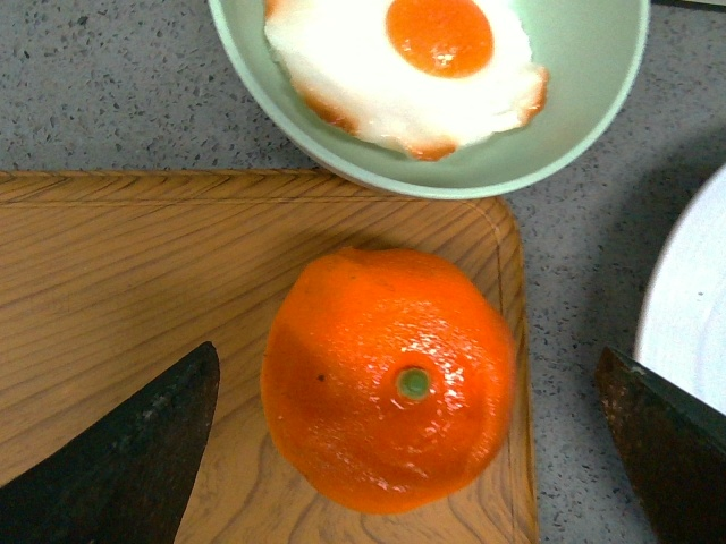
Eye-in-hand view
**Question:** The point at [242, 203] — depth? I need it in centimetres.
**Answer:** I'd estimate 16.0 cm.

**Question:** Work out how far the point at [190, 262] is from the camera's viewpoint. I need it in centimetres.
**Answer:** Looks like 15.6 cm.

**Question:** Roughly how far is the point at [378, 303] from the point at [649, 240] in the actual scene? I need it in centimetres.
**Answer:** The distance is about 15.7 cm.

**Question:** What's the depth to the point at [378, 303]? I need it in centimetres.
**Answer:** It's 10.9 cm away.

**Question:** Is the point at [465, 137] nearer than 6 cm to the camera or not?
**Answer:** no

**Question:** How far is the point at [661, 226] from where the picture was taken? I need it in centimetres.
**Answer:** Depth: 20.3 cm.

